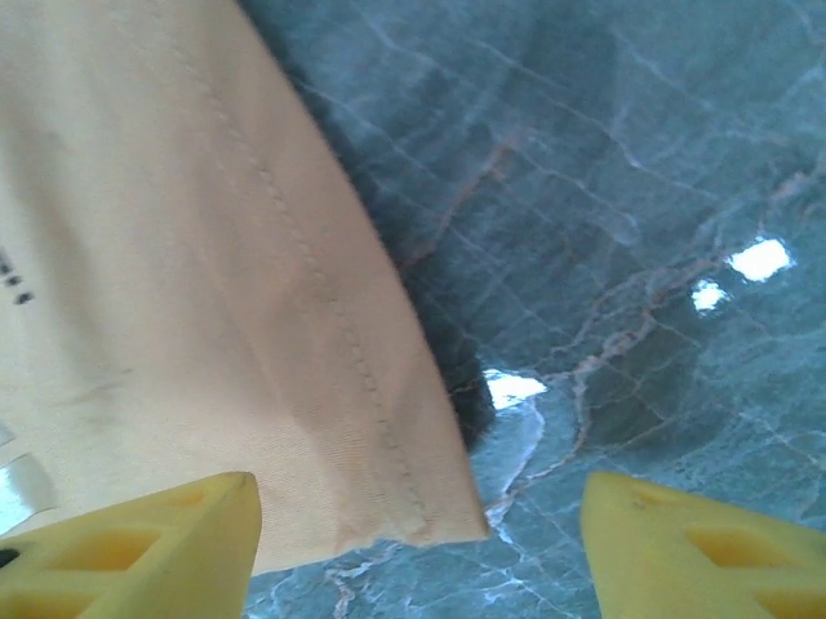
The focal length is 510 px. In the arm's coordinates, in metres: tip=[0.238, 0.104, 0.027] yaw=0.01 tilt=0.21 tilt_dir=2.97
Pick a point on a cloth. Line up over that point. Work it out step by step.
Cloth: pixel (208, 319)
Where the gripper would land: (430, 458)
Gap right in the image ~ -0.046 m
Gap up in the image ~ 0.026 m
Image right, in the arm's axes = (cos(yaw), sin(yaw)) = (cos(0.01), sin(0.01)) = (1.000, 0.010)
Image up, in the arm's axes = (-sin(yaw), cos(yaw)) = (-0.010, 1.000)
Move = gap right * image right + gap up * image up = -0.046 * (1.000, 0.010) + 0.026 * (-0.010, 1.000) = (-0.046, 0.026) m
New position = tip + move = (0.238, 0.104) + (-0.046, 0.026) = (0.192, 0.130) m
Distance to move = sqrt((-0.046)**2 + 0.026**2) = 0.053 m
Lined up before moving (within 0.02 m)? 0.053 >= 0.02, so no
